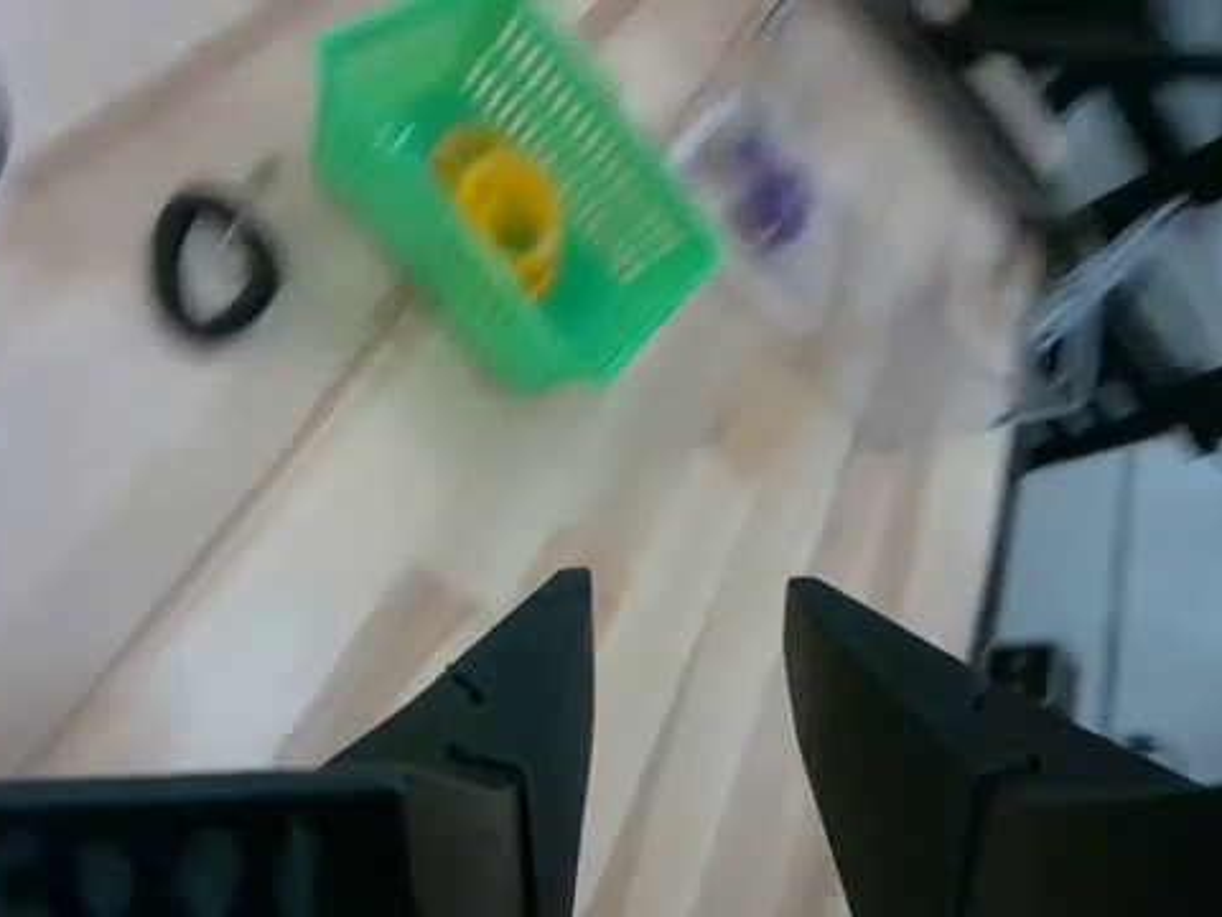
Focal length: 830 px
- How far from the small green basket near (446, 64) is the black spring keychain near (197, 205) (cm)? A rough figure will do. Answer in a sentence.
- The small green basket near (446, 64) lies at a distance from the black spring keychain near (197, 205) of about 13 cm.
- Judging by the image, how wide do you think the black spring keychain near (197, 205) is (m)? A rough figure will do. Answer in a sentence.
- The real width of the black spring keychain near (197, 205) is roughly 0.04 m.
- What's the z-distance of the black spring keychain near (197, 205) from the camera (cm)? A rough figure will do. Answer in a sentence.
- The depth of the black spring keychain near (197, 205) is 29 cm.
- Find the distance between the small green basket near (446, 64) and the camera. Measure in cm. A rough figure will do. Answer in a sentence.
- Measured from the camera, the small green basket near (446, 64) is 36 cm away.
